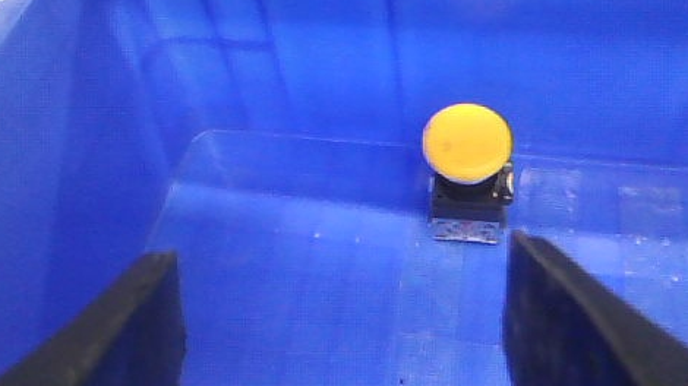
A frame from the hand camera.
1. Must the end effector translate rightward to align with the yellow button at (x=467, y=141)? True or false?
true
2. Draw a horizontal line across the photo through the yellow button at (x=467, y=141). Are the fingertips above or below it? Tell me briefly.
The fingertips appear below the yellow button at (x=467, y=141) in the photo.
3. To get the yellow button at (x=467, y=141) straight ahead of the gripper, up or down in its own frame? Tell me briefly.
It's down in the gripper's frame.
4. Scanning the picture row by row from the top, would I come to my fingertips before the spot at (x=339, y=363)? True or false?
True.
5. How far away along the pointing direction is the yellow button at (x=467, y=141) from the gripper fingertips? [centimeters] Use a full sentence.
The remaining forward travel before the fingers are even with the yellow button at (x=467, y=141) is 17.9 cm.
